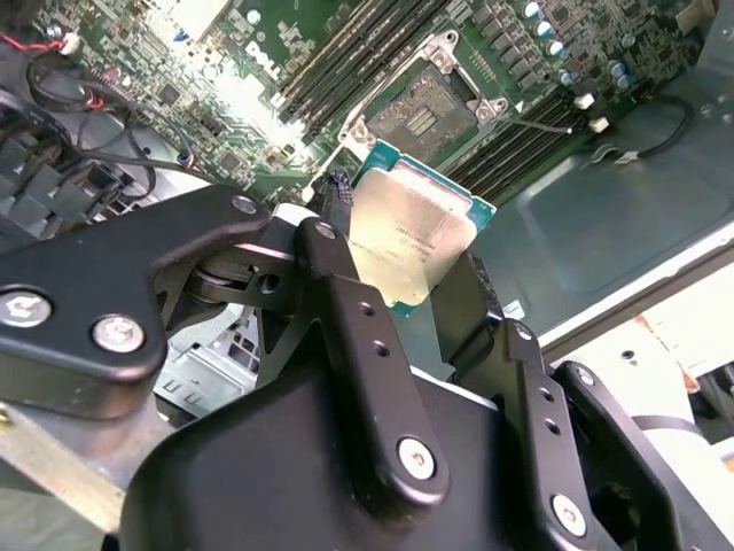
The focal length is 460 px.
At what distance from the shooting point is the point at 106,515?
6.1 cm

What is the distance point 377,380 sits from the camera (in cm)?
7.5

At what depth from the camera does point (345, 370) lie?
0.248 feet

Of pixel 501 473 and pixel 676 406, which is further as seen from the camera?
pixel 676 406

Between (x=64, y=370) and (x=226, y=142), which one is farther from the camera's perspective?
(x=226, y=142)

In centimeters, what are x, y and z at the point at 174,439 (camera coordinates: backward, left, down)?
(-6.0, 2.6, 2.2)

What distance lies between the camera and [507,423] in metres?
0.091

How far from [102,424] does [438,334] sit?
105 mm

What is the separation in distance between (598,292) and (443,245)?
116mm

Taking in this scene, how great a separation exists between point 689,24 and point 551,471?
11.67 inches

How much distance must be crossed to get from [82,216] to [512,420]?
11.01 inches

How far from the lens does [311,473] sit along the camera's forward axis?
0.063 m

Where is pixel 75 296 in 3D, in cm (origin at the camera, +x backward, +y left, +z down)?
(-6.6, 4.3, 0.4)

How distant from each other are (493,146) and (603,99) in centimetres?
7.7

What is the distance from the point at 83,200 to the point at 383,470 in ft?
0.910

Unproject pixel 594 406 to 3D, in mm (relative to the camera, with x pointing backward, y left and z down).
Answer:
(-107, -54, 32)

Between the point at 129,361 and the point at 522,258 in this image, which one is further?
the point at 522,258

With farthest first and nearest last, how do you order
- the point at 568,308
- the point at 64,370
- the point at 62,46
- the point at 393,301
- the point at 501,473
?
1. the point at 62,46
2. the point at 568,308
3. the point at 393,301
4. the point at 501,473
5. the point at 64,370

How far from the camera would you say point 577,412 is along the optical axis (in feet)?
0.360

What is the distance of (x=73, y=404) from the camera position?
61 millimetres

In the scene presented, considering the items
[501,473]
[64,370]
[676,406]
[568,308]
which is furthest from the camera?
[676,406]

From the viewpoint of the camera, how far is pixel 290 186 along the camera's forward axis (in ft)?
1.124

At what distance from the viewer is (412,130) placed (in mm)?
317
